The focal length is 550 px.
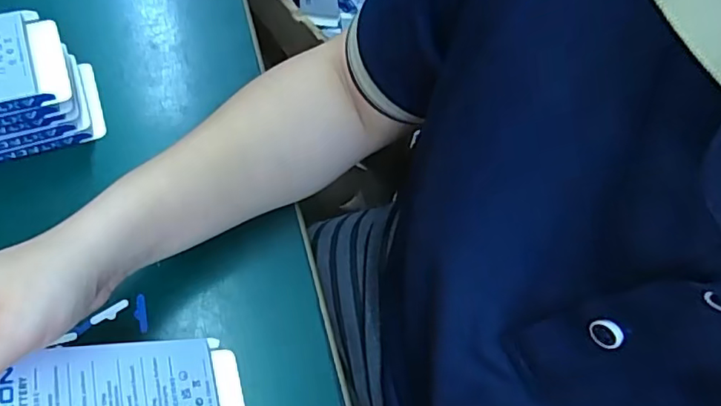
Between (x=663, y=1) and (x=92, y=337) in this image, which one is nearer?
(x=663, y=1)

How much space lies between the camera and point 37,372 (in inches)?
10.08

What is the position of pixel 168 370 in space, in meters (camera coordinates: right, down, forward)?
(-0.110, 0.096, 0.299)

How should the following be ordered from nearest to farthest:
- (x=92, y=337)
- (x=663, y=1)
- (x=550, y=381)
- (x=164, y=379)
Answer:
(x=663, y=1) < (x=550, y=381) < (x=164, y=379) < (x=92, y=337)

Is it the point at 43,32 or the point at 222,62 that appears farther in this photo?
the point at 222,62

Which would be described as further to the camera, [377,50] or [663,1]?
[377,50]

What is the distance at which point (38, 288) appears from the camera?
0.779ft

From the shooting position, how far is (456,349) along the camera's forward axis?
293mm

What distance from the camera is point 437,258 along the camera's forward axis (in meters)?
0.302

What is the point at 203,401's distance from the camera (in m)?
0.303

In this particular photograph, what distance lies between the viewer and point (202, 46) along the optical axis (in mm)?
455

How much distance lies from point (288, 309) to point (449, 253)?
120mm

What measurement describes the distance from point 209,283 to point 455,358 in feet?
0.539

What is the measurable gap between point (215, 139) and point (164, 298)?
113mm

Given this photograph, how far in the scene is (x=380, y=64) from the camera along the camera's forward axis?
0.345 m

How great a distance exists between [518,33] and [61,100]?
0.285 meters

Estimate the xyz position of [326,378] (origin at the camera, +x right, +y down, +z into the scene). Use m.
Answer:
(-0.023, 0.110, 0.341)

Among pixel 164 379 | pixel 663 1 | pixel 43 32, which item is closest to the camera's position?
pixel 663 1

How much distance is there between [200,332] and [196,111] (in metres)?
0.180

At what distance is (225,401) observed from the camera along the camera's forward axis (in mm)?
322

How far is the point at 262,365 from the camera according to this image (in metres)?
0.339

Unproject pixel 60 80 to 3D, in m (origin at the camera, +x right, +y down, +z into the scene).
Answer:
(-0.206, -0.085, 0.353)

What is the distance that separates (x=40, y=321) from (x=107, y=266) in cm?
4.8
